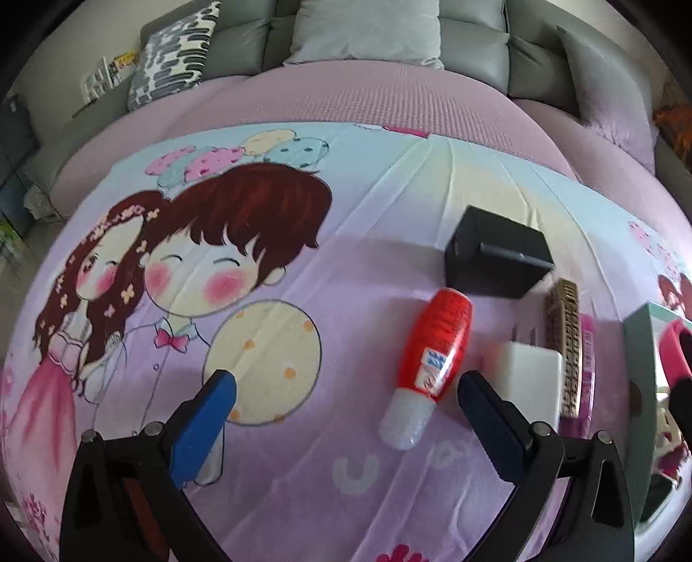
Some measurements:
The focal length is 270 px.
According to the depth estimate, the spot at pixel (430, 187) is 0.180 meters from the camera.
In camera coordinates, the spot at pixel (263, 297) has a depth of 0.139 meters.
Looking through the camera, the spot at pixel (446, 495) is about 0.089 meters away.
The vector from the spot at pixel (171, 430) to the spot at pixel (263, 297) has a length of 0.088 meters.
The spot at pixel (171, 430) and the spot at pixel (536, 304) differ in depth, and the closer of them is the spot at pixel (171, 430).
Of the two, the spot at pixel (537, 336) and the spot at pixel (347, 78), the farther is the spot at pixel (347, 78).
